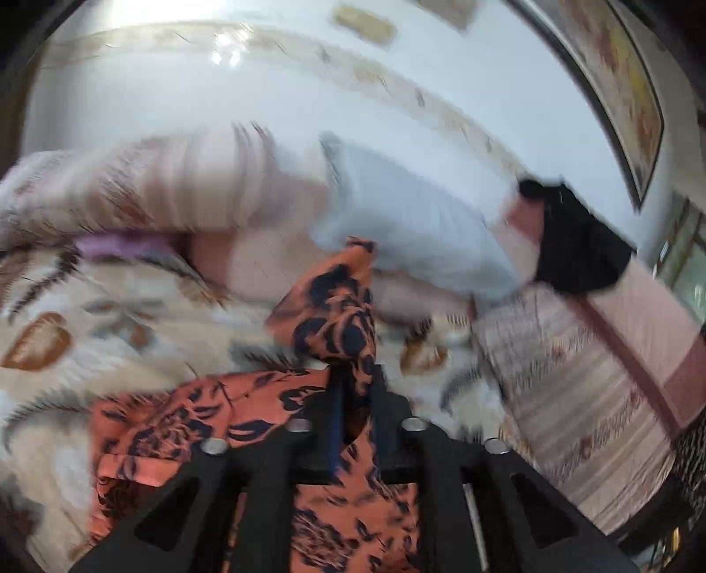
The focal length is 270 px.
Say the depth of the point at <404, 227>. It's about 49.4cm away.
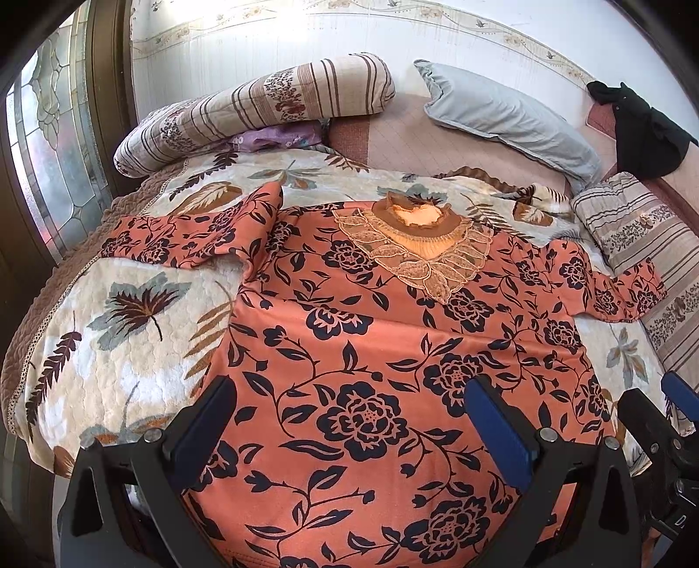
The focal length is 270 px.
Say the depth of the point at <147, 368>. It's about 21.9cm away.
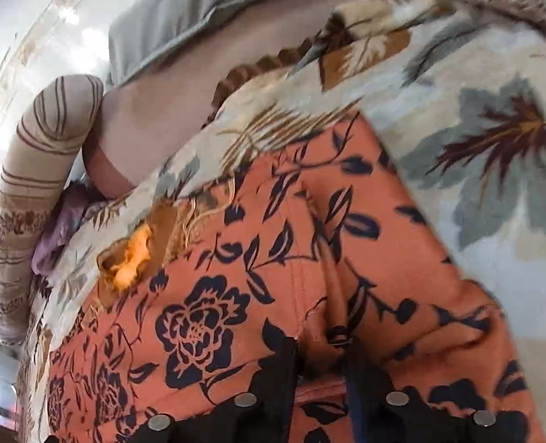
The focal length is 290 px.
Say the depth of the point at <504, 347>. It's about 7.4cm away.
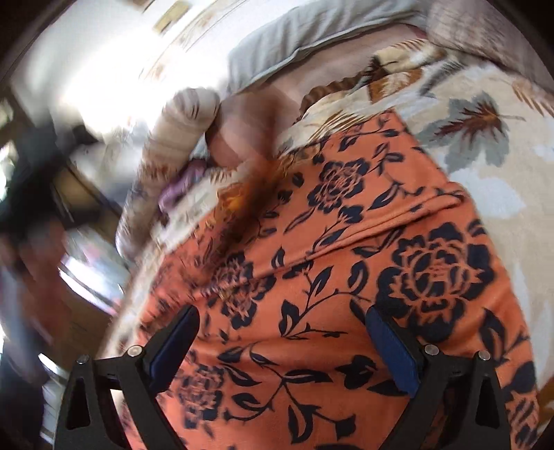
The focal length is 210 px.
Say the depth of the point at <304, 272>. It's about 17.1cm away.
